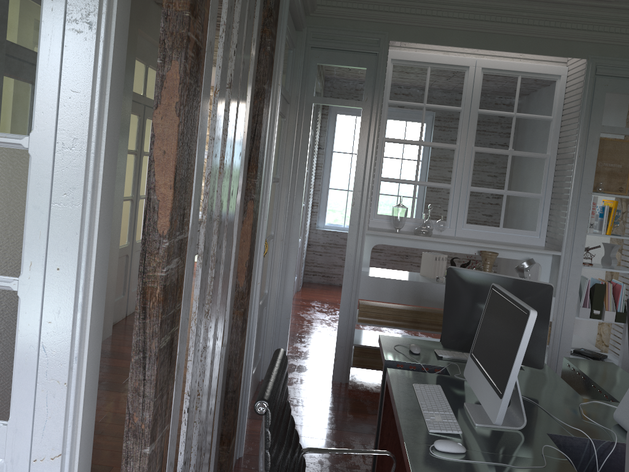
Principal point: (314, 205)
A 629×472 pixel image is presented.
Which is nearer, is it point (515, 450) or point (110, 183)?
point (110, 183)

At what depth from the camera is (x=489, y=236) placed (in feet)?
14.7

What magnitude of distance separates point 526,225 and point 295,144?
2.02 metres

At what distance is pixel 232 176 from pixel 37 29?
89cm

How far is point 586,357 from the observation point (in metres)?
4.27

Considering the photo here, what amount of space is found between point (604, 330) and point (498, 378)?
11.1 feet

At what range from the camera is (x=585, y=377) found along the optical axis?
2.76m

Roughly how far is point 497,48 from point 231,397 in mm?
3103

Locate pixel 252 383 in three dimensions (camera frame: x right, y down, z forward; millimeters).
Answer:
(-419, 1197, 3655)

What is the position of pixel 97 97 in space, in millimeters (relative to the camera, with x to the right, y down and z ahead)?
(-638, -318, 1598)

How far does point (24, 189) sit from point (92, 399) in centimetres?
69

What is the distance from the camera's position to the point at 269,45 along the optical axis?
2563 mm

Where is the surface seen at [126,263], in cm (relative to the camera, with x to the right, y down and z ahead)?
(-181, 56, 524)

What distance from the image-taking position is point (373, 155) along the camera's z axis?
416cm

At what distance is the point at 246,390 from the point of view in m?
2.97

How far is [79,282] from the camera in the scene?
5.35ft

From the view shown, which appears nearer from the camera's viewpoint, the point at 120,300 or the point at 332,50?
the point at 332,50

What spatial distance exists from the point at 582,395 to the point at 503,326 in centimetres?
111

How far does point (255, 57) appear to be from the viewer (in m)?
2.45

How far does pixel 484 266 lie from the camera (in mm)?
4238

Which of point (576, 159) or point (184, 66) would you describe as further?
point (576, 159)

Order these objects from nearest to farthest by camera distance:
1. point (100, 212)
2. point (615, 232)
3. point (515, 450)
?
1. point (100, 212)
2. point (515, 450)
3. point (615, 232)

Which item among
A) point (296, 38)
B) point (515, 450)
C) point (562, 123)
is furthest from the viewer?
point (562, 123)
